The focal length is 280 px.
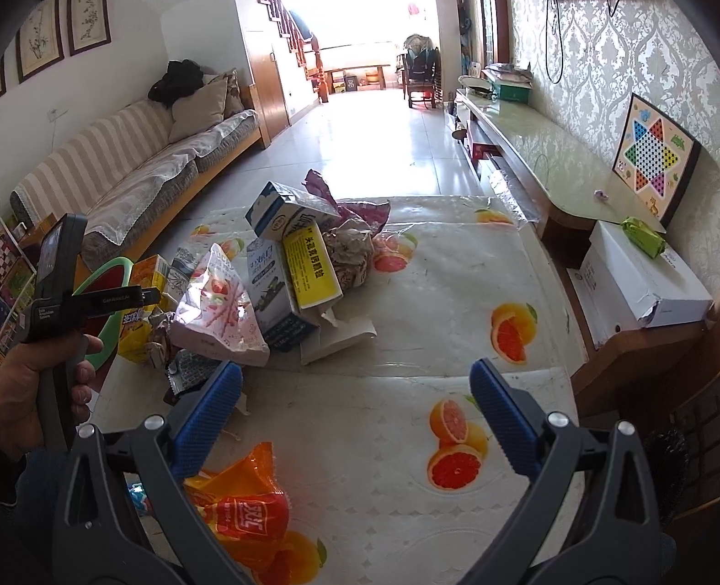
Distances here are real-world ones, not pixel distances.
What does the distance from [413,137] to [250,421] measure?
2.122 meters

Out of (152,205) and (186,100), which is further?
(186,100)

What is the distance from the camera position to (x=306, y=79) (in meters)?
2.745

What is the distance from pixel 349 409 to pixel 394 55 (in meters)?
4.919

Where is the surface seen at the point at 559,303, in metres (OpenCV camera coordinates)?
(0.422, 0.028, 0.488)

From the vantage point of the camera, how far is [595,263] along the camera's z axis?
1.403ft

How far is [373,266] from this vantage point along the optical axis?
1.068 feet

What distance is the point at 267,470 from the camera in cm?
16.4

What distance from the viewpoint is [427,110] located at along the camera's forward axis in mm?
2425

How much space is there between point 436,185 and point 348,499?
1.399 meters

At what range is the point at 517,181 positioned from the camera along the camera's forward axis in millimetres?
762

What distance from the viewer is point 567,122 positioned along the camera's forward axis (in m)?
0.808

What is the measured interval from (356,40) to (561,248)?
179.22 inches

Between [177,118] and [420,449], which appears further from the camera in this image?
[177,118]

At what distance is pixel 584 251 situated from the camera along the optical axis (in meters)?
0.514

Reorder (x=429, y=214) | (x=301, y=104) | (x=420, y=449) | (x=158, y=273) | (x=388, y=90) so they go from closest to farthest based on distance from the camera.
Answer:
(x=420, y=449)
(x=158, y=273)
(x=429, y=214)
(x=301, y=104)
(x=388, y=90)

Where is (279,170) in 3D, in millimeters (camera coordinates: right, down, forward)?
(-523, -789, 1655)
